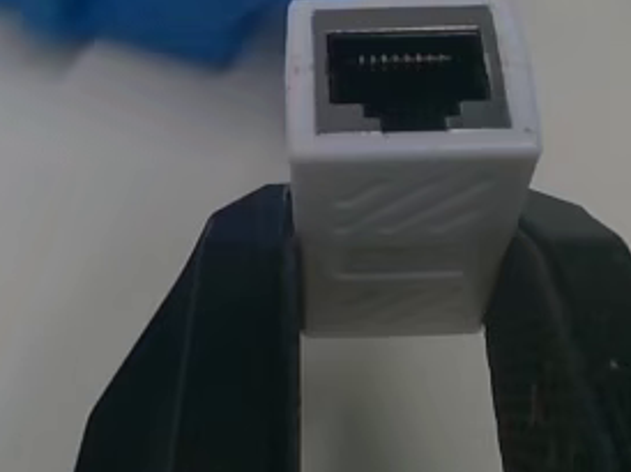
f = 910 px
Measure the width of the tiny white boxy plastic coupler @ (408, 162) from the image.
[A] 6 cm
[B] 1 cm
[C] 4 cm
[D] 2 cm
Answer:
D
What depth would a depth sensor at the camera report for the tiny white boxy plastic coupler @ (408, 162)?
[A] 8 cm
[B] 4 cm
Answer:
A
